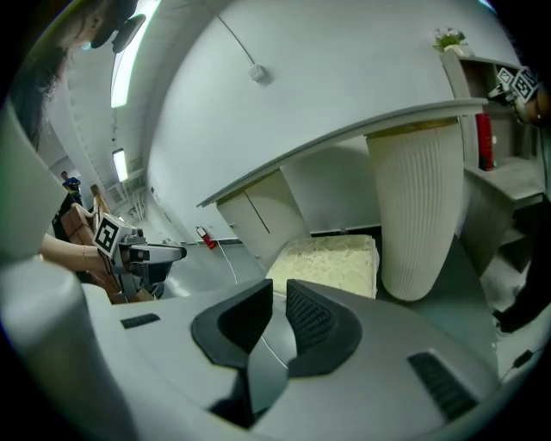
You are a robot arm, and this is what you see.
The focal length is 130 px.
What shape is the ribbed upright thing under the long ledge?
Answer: Roughly cylindrical
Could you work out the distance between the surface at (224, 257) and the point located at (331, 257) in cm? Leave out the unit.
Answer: 163.5
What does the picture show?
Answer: A fisheye view past a gripper's dark jaws shows a white-walled room with a cream cushion-like block, a ribbed column, shelves, and people holding devices with black-and-white markers.
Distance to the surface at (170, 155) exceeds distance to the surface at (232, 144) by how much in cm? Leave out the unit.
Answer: 41.3
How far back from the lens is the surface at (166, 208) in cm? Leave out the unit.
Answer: 229.4
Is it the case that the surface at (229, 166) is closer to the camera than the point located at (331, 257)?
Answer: no
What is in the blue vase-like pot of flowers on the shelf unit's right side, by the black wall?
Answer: The wall is white, not black.
